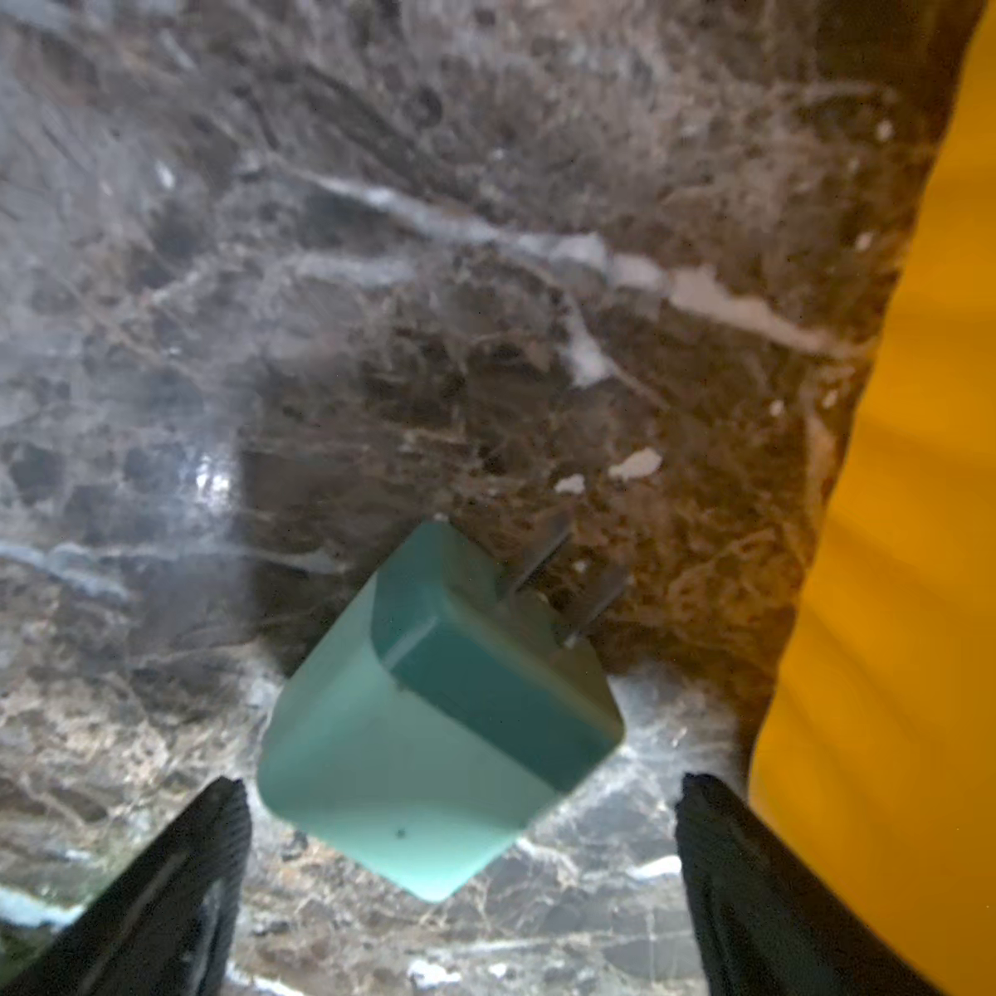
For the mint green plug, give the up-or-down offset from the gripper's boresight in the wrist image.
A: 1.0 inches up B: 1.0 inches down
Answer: A
